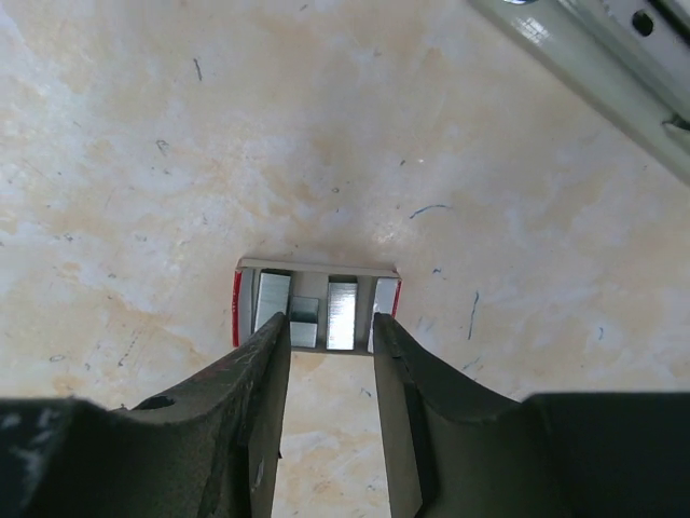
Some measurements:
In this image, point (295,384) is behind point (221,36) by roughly 5.1 centimetres.
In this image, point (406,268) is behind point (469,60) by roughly 2.6 centimetres.
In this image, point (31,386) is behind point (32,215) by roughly 2.5 centimetres.
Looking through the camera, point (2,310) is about 17.7 centimetres away.
